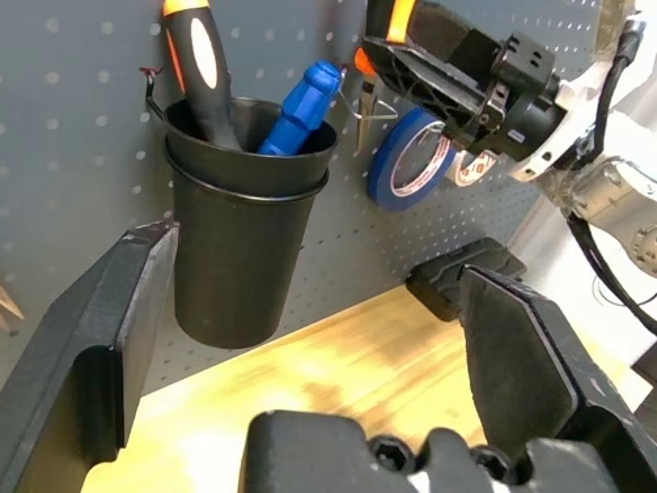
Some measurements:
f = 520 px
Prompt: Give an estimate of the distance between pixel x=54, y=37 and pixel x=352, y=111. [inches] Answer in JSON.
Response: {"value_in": 8.8}

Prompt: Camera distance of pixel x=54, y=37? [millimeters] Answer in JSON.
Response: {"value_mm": 220}

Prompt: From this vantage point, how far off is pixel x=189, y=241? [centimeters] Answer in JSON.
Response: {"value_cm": 24.8}

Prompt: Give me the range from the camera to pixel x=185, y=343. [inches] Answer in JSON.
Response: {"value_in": 17.6}

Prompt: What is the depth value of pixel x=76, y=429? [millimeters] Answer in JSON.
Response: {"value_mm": 73}

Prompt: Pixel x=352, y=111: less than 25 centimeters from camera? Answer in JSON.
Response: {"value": false}

